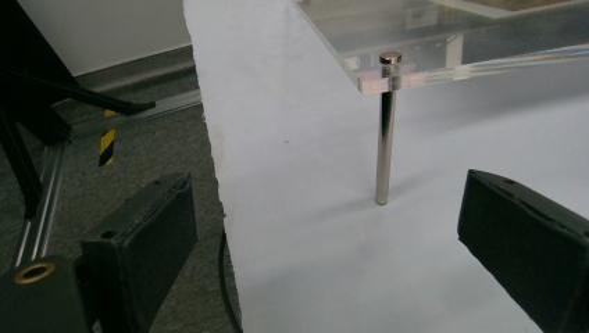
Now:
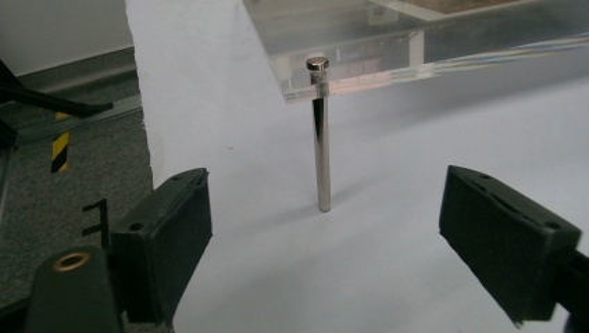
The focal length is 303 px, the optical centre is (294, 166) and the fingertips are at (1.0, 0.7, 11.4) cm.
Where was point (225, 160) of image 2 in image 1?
[282, 152]
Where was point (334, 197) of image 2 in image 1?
[391, 191]
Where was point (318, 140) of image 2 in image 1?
[383, 134]
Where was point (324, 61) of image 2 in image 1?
[398, 56]
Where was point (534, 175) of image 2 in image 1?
out of view
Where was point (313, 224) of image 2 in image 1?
[369, 216]
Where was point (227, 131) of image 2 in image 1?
[282, 125]
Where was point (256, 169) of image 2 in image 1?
[312, 162]
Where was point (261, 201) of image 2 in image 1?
[318, 193]
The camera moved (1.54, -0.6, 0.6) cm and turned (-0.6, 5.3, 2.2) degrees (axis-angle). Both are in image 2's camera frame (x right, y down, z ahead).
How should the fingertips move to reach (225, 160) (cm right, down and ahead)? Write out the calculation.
Same point in image 1: (282, 152)
Lens distortion: small
With the camera's turn undone = (282, 152) rotated by (0.6, -5.3, -2.2) degrees = (253, 150)
Disparity in x = 253 - 225 = 28 px
Pixels from centre = 253 - 294 = -41 px
Depth = (focal length * move right - pixels from centre * move ahead) / disparity = (303 * 1.54 - (-41) * 0.6) / 28 = (466.62 - (-24.6)) / 28 = 491.22 / 28 = 17.5 cm
Right of the camera = (x - centre x) * depth / focal length = (225 - 294) * 17.5 / 303 = -4.0 cm
Down from the camera = (y - centre y) * depth / focal length = (160 - 166) * 17.5 / 303 = -0.3 cm
From the fingertips = (right, down, depth) - fingertips = (-4.0, -0.3, 17.5) - (1.0, 0.7, 11.4) = (-5.0, -1.0, 6.1) cm
Between the fingers? no
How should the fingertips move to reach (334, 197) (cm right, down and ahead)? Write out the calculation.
Same point in image 1: (391, 191)
Lens distortion: small
With the camera's turn undone = (391, 191) rotated by (0.6, -5.3, -2.2) degrees = (362, 184)
Disparity in x = 362 - 334 = 28 px
Pixels from centre = 362 - 294 = 68 px
Depth = (focal length * move right - pixels from centre * move ahead) / disparity = (303 * 1.54 - 68 * 0.6) / 28 = (466.62 - 40.8) / 28 = 425.82 / 28 = 15.2 cm
Right of the camera = (x - centre x) * depth / focal length = (334 - 294) * 15.2 / 303 = 2.0 cm
Down from the camera = (y - centre y) * depth / focal length = (197 - 166) * 15.2 / 303 = 1.6 cm
From the fingertips = (right, down, depth) - fingertips = (2.0, 1.6, 15.2) - (1.0, 0.7, 11.4) = (1.0, 0.9, 3.8) cm
Between the fingers? no
